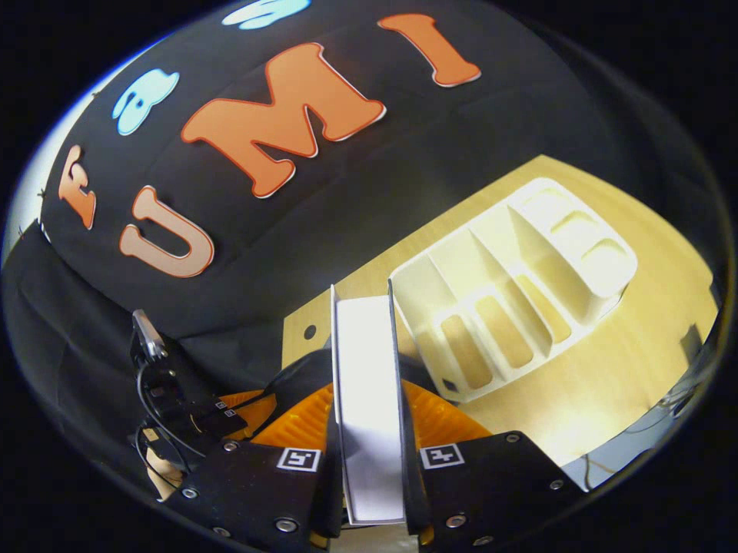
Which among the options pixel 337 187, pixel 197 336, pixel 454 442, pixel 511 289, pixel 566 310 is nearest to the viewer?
pixel 454 442

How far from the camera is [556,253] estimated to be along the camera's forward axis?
274mm

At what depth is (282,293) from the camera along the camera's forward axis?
0.735m

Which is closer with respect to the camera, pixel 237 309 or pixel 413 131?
pixel 413 131

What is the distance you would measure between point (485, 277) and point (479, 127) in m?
0.439

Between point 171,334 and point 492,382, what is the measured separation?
86.8cm

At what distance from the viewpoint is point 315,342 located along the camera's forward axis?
2.369 feet

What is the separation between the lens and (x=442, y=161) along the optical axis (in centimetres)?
54.7

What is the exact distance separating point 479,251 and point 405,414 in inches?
14.47

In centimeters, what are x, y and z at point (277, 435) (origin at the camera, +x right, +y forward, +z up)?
(-3.7, 7.6, -7.4)

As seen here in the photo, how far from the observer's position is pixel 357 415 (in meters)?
0.092

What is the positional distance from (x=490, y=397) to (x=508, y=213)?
0.354m

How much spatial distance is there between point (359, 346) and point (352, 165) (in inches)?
20.06

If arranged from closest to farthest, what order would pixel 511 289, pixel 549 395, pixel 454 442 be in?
pixel 454 442 < pixel 549 395 < pixel 511 289

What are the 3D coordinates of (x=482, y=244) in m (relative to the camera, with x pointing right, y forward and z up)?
(0.189, 0.377, 0.061)

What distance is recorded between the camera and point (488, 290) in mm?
458

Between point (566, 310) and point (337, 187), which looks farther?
point (337, 187)

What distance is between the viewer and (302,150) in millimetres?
438

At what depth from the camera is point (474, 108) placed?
0.427m

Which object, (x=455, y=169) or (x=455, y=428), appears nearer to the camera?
(x=455, y=428)

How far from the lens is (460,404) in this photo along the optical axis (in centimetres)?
36.2

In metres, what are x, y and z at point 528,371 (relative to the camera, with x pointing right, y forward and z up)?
(0.270, 0.322, -0.178)

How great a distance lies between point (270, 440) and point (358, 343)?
63 millimetres
